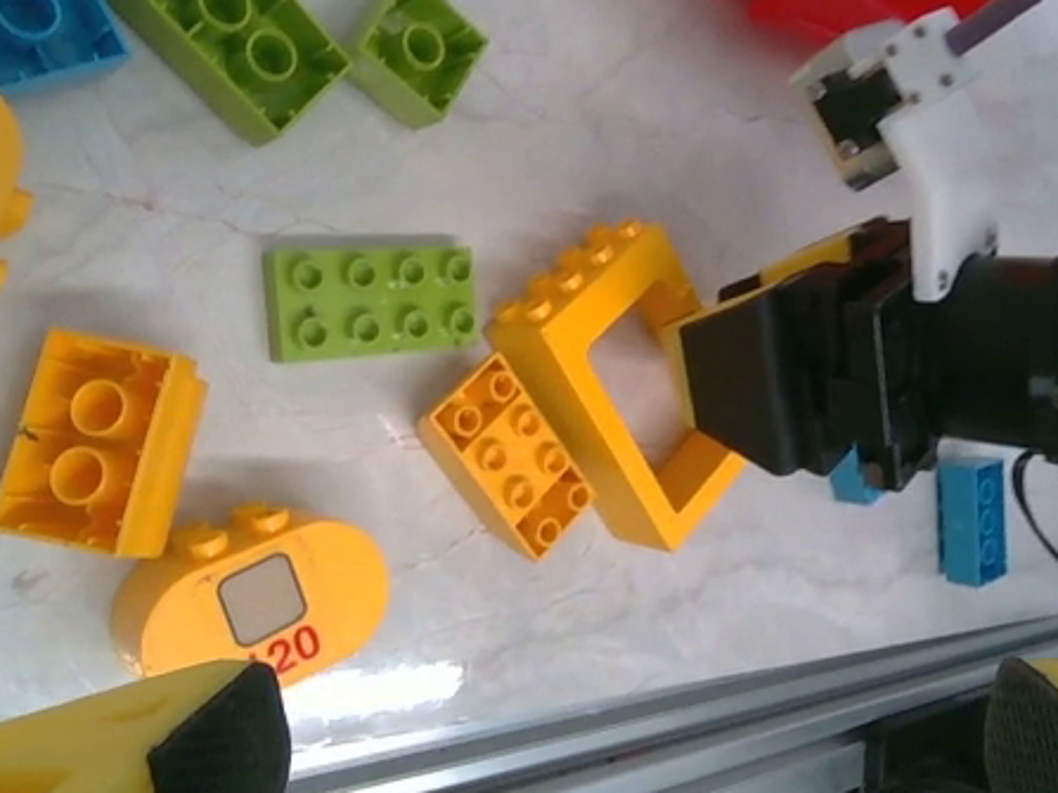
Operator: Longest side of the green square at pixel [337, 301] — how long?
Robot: Around 0.063 meters.
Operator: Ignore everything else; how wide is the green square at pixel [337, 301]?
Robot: Around 0.030 meters.
